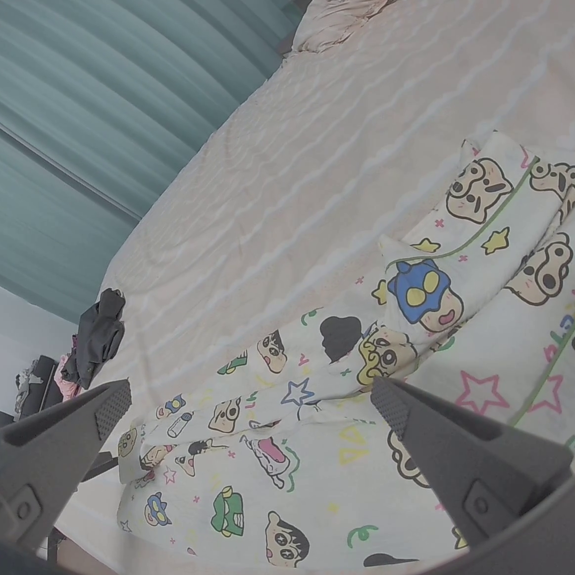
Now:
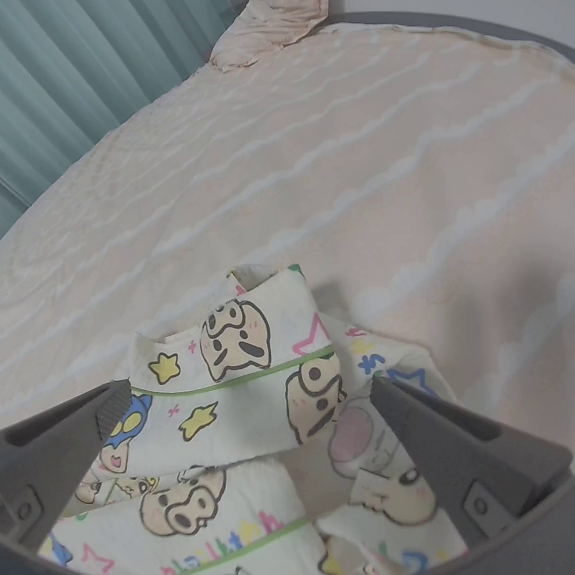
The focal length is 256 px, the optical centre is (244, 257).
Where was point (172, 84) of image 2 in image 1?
[260, 80]
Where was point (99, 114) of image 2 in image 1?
[194, 123]
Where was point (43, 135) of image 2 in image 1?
[145, 151]
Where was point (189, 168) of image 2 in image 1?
[353, 113]
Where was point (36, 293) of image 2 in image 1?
[208, 256]
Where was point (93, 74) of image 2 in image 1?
[181, 87]
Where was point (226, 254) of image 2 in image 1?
[443, 147]
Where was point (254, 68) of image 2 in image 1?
[354, 39]
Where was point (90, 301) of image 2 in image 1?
[301, 228]
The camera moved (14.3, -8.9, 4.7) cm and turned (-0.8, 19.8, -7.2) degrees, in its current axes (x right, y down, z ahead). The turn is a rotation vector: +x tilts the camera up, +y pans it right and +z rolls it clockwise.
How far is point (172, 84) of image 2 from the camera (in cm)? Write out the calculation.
Match in image 1: (260, 80)
Lens distortion: too large to triangulate
Depth by eye ≈ 117.5 cm
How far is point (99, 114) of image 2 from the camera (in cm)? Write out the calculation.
Match in image 1: (194, 123)
Lens distortion: too large to triangulate
Depth by eye ≈ 115.0 cm
